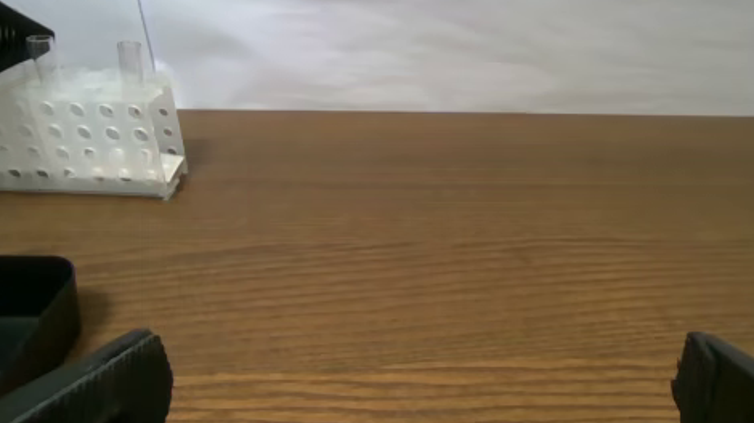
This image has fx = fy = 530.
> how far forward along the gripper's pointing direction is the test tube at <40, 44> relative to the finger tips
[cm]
~31.8cm
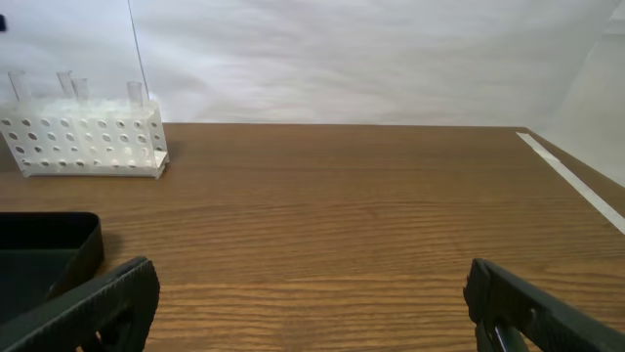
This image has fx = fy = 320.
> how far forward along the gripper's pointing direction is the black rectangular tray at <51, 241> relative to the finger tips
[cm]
~17.6cm
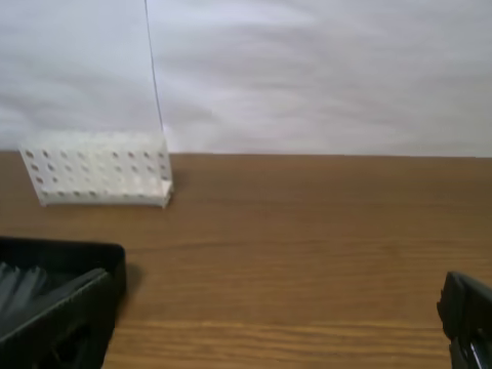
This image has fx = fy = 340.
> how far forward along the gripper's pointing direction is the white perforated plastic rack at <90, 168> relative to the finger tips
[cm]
~32.8cm
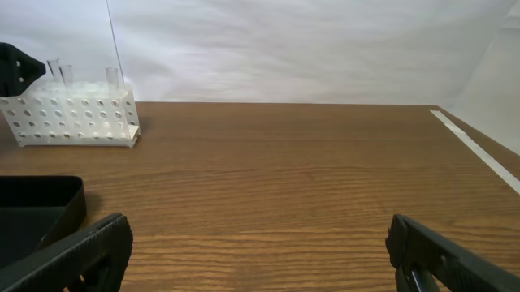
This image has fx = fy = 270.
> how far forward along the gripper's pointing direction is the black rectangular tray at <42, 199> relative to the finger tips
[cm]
~17.6cm
